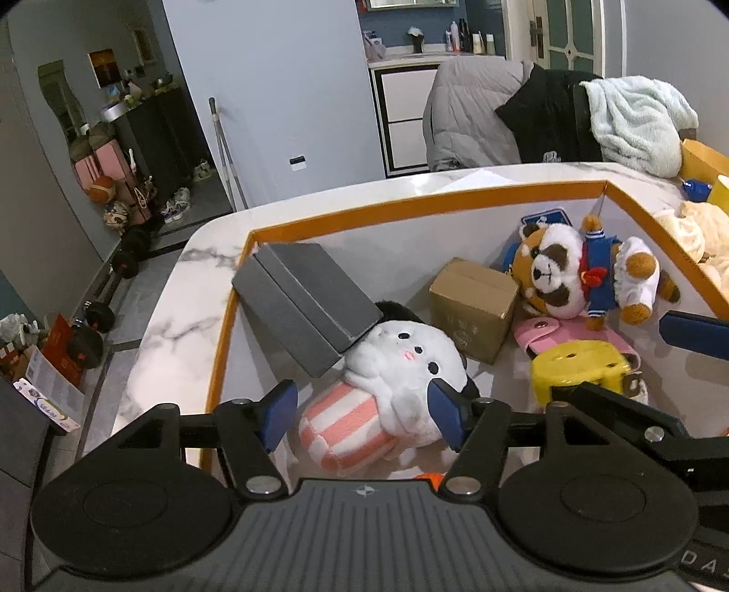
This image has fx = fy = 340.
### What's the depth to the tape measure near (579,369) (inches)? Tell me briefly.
The depth is 5.5 inches.

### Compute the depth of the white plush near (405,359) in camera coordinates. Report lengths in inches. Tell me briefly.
Depth: 7.6 inches.

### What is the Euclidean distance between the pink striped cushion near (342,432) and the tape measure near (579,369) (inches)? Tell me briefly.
approx 4.9 inches

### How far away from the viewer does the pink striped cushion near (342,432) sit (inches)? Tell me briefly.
I'd say 6.8 inches.

